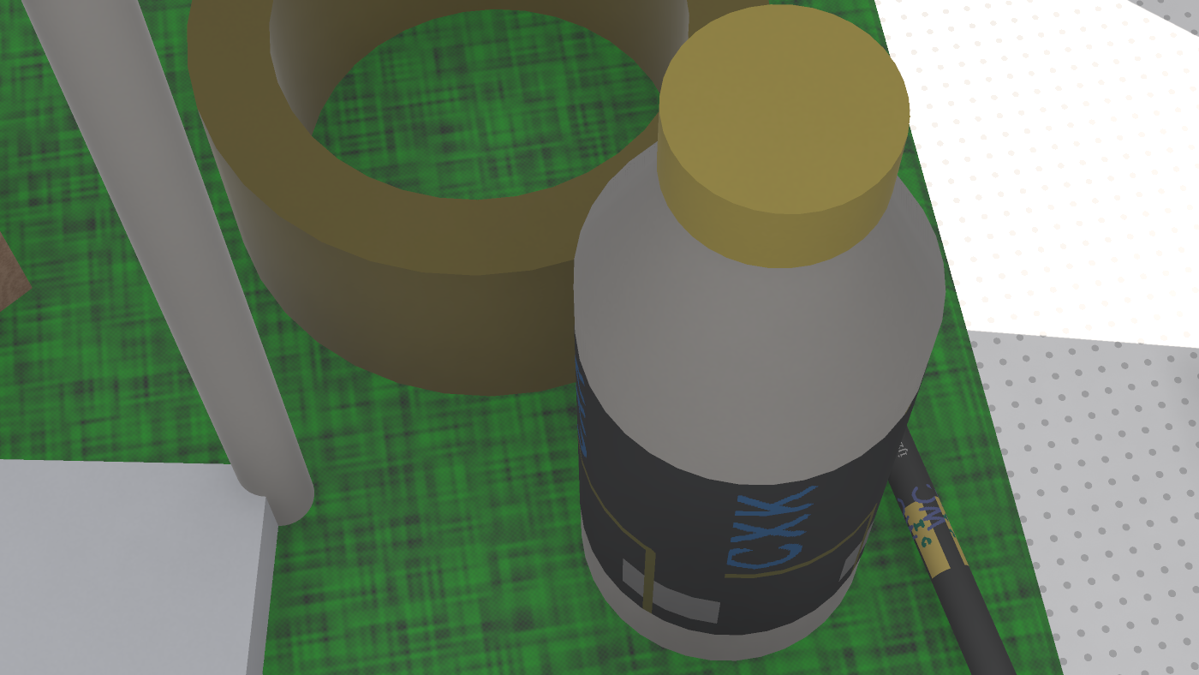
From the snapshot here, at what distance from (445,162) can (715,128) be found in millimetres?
167

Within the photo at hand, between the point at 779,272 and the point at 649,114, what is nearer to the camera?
the point at 779,272

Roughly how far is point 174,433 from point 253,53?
74 millimetres

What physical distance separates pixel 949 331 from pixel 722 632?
0.08 meters

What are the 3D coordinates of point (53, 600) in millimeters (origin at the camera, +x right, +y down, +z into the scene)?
(-95, 46, 328)

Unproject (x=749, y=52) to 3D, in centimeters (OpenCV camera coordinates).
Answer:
(1.8, -3.5, 23.0)

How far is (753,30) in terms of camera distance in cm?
23.1

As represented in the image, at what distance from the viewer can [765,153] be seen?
0.733ft

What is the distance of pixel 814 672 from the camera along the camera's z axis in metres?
0.34

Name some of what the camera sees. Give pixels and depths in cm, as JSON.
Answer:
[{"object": "bottle", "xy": [751, 335], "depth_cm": 24.1}]

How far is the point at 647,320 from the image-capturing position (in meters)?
0.25

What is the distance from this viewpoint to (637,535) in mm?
298

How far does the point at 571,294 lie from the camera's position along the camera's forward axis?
1.085 ft

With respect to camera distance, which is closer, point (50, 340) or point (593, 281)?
point (593, 281)

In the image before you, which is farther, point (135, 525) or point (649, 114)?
point (649, 114)

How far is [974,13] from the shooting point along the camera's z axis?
1257 mm

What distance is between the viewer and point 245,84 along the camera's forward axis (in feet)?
1.10

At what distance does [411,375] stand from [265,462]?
0.141 feet
